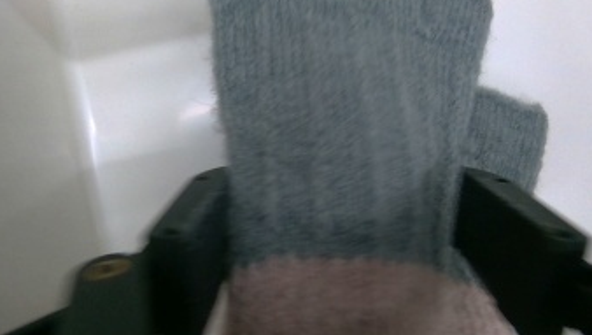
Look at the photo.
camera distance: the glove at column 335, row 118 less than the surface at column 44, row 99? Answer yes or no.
yes
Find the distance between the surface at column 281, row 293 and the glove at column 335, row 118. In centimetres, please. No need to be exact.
around 4 centimetres
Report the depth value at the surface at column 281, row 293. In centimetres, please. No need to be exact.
around 8 centimetres
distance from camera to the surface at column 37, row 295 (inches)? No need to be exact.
around 5 inches
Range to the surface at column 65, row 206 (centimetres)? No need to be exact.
around 14 centimetres
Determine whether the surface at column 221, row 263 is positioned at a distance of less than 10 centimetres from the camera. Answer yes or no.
yes
